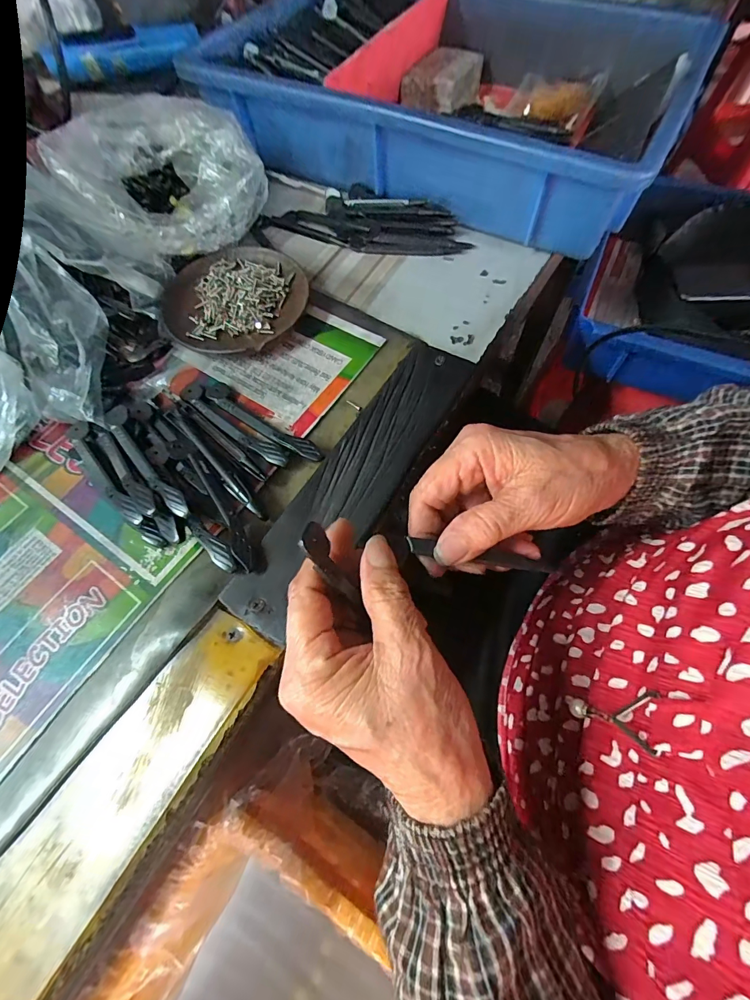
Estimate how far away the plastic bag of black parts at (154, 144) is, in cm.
34.1
